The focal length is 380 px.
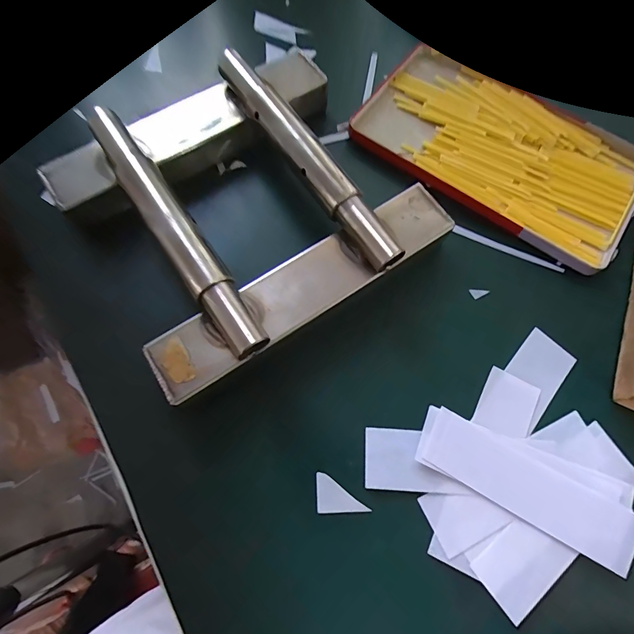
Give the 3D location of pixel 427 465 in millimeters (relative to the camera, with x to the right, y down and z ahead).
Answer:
(62, 83, 212)

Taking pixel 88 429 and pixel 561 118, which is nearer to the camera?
pixel 561 118

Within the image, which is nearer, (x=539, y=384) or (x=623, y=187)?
(x=539, y=384)

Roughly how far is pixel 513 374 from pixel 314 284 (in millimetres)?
135

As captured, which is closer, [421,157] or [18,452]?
[421,157]

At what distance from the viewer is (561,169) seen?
0.909 feet

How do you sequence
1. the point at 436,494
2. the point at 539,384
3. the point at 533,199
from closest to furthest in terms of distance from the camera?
the point at 436,494, the point at 539,384, the point at 533,199

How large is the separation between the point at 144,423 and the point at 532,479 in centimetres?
23.4

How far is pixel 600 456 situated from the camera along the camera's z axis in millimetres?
219

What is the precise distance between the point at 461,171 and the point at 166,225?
0.679 feet

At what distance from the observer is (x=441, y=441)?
214 millimetres

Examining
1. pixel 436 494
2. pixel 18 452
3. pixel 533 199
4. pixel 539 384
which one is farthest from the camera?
pixel 18 452

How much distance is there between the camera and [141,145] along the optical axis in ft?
0.827

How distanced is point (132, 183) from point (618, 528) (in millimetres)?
331

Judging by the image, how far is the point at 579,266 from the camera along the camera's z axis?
0.253m

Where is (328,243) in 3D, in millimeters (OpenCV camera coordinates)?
(7, -45, 231)

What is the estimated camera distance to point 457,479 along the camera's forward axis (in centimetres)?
21.5

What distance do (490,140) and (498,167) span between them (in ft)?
0.076

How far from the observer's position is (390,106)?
29.5 cm

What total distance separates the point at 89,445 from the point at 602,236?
2.508 ft

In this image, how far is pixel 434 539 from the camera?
7.97 inches

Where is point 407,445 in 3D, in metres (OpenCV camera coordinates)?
(0.052, 0.073, 0.216)

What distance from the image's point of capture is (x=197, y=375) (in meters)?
0.202
